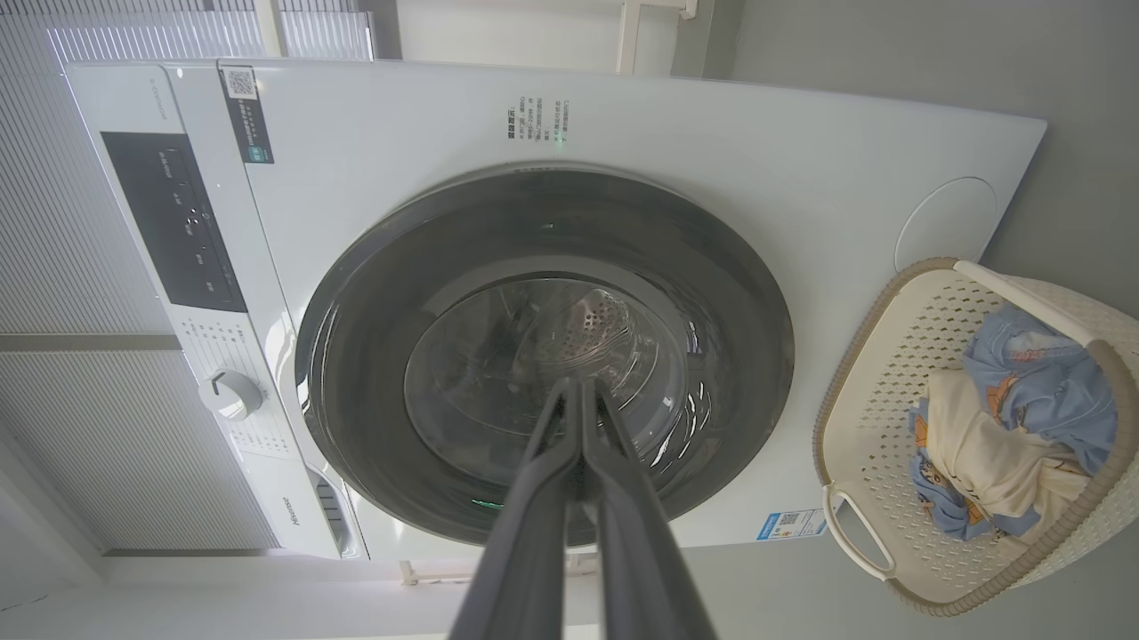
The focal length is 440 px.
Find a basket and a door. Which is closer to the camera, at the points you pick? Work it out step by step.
Basket: pixel (890, 373), depth: about 48.6 cm
Door: pixel (357, 293), depth: about 35.0 cm
Compare the depths: 35.0 < 48.6
Closer to the camera: door
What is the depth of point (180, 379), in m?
1.670
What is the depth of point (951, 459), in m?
0.409
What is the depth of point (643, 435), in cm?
55.9
